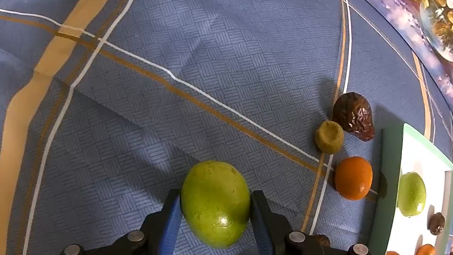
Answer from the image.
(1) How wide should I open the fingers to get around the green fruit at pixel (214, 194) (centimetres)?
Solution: 3.5 centimetres
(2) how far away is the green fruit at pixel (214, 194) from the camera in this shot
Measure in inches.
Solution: 3.9 inches
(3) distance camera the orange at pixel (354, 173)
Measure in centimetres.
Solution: 13.3 centimetres
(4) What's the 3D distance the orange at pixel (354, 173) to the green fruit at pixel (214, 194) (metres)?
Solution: 0.108 metres
